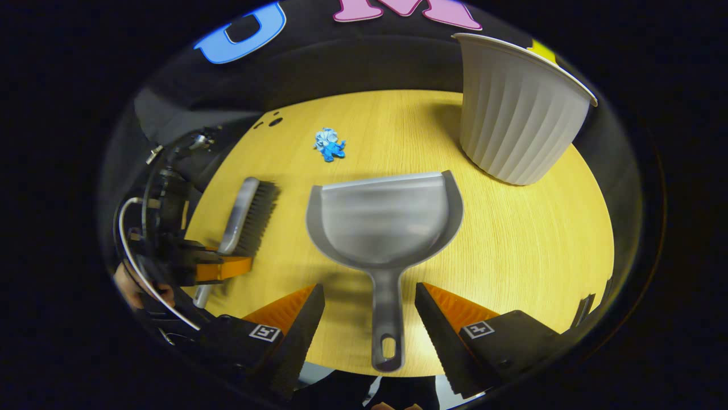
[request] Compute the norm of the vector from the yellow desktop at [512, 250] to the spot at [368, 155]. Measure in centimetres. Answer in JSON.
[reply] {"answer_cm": 27.9}
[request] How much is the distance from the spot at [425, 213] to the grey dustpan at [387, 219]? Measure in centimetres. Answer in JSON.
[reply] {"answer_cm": 5.0}
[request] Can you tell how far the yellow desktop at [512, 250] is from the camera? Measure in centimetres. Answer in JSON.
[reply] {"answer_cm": 17.6}
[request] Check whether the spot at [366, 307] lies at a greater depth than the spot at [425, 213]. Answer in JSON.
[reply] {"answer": false}
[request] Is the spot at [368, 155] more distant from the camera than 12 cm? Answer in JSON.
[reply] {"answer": true}
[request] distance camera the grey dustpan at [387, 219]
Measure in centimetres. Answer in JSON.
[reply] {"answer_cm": 22.8}
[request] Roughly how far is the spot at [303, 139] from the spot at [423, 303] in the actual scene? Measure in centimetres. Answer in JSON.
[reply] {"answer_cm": 39.8}
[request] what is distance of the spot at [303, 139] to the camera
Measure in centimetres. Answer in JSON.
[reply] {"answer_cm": 36.0}
